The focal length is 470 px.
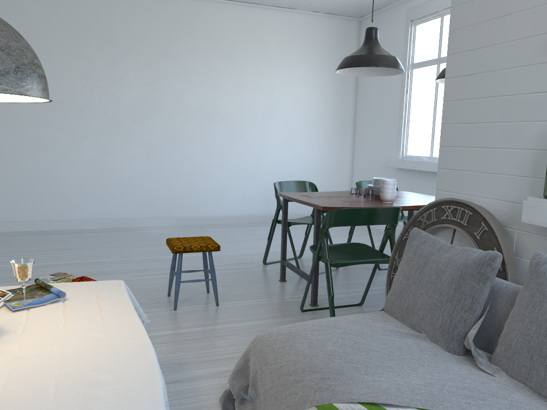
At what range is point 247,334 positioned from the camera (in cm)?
359

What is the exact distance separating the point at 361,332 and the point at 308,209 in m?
6.49

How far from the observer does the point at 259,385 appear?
230 cm

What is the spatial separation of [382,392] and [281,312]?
7.62 ft

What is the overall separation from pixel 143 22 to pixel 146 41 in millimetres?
282

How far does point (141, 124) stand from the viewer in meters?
7.51

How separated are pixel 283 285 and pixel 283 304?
0.57 m

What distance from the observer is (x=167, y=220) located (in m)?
7.87

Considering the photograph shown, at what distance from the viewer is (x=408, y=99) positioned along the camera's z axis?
7.35 m

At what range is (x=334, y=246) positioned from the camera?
13.3ft

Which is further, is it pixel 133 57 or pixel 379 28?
pixel 379 28

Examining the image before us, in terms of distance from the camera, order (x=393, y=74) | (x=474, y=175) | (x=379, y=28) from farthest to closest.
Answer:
(x=379, y=28) > (x=393, y=74) > (x=474, y=175)

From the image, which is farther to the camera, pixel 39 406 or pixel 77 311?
pixel 77 311

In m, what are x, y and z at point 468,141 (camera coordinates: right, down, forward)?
(1.22, -0.45, 2.96)

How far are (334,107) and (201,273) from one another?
470 cm

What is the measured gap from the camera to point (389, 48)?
7.73 meters

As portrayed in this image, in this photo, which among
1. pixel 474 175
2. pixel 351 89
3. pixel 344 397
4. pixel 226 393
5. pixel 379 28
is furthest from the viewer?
pixel 351 89

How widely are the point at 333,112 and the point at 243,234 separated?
297 centimetres

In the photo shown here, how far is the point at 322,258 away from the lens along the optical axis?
146 inches

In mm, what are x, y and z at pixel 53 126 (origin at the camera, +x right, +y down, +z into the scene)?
(-3293, -1298, 7078)

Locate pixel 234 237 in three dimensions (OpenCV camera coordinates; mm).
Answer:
(-587, 363, 7079)

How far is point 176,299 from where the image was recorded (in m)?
4.05

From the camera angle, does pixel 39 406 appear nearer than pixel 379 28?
Yes
